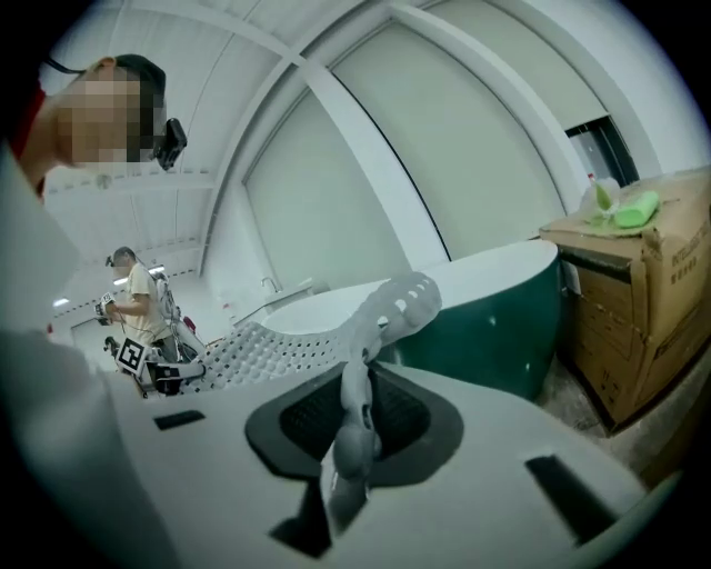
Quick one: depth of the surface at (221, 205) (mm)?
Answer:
About 2119 mm
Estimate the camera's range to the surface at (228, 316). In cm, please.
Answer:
About 218.0 cm
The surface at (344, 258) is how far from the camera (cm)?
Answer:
About 135.8 cm
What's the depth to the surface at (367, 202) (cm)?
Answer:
About 112.9 cm
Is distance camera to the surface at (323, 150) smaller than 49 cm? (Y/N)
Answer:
N
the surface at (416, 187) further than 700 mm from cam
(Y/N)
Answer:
Y
